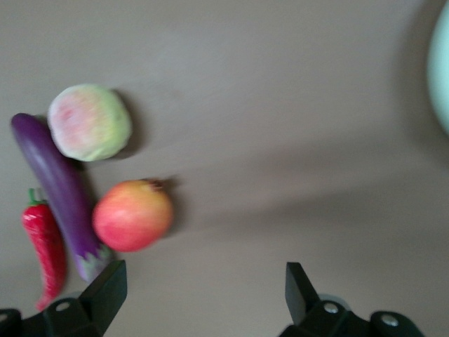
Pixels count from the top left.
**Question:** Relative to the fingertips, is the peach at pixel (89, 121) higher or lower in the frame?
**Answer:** higher

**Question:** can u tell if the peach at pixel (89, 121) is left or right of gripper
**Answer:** left

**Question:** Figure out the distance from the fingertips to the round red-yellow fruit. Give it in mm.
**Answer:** 136 mm

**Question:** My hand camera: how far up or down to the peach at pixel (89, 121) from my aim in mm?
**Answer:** up 94 mm

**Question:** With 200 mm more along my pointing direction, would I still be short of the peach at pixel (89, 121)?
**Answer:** nope

